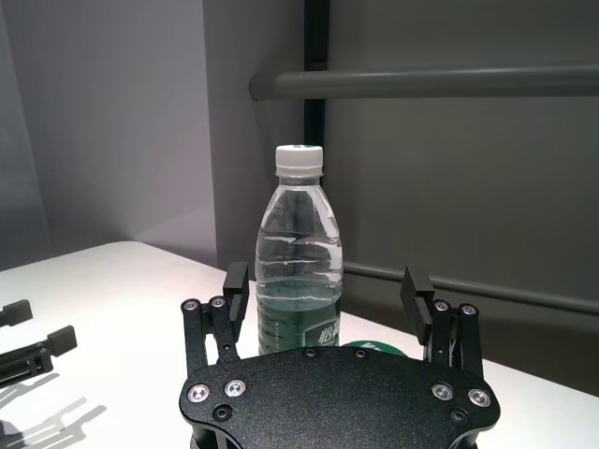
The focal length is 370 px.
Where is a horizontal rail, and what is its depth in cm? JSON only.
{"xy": [421, 83], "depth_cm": 58.6}
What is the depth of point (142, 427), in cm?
30.4
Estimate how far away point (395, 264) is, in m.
0.928
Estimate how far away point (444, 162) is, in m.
0.809
